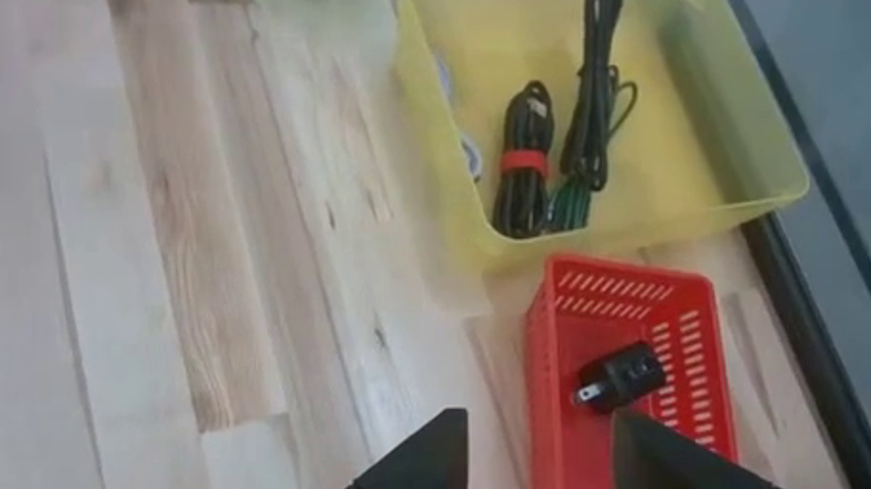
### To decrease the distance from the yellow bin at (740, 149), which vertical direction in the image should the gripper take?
Up.

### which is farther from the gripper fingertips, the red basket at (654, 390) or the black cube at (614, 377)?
The red basket.

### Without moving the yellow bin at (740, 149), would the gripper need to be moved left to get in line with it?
Nope.

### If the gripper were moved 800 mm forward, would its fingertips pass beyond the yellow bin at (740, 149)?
Yep.

